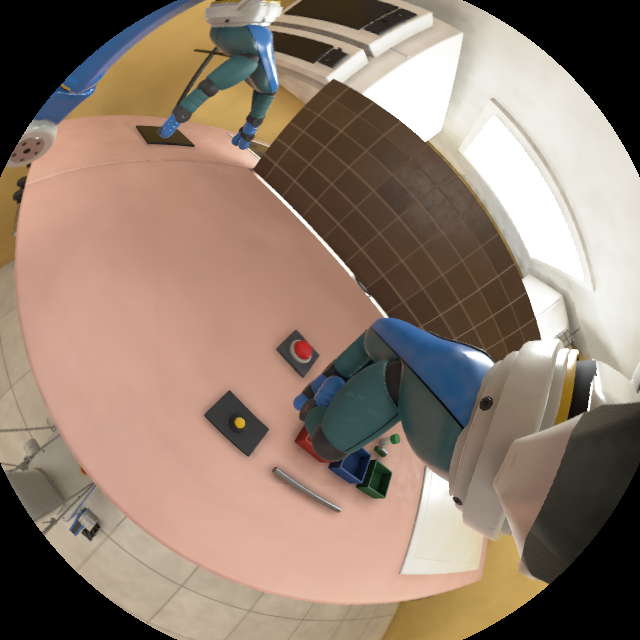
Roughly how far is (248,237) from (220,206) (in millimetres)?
145

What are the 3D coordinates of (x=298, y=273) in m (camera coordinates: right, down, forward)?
(-0.062, -0.134, 0.596)

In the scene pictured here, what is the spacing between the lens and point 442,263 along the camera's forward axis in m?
0.699

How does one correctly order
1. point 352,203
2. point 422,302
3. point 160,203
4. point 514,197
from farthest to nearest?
point 514,197 > point 422,302 > point 352,203 > point 160,203

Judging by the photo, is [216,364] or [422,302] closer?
[216,364]

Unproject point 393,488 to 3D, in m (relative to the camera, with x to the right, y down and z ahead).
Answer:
(0.185, 0.424, 0.390)

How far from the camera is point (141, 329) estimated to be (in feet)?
0.779

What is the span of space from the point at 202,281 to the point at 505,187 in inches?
116.57

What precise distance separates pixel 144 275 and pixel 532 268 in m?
4.206

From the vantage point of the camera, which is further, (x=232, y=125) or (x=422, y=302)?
(x=232, y=125)

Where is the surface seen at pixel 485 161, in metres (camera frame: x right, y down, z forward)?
(1.893, -1.813, 1.384)

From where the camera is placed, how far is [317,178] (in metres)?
0.738

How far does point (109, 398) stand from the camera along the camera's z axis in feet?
0.526

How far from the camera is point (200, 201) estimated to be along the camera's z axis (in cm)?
46.2

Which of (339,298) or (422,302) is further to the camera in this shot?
(422,302)

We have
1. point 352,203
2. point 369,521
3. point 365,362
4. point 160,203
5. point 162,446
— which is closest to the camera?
point 365,362

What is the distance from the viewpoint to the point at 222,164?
66.0 cm

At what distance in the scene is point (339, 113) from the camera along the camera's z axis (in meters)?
0.561

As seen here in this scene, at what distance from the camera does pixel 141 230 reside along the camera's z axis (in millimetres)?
297

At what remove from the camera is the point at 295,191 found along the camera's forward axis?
79.8 cm

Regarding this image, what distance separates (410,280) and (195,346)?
0.771m

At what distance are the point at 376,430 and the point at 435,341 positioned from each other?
4.4 cm

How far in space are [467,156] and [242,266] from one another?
3.127 metres
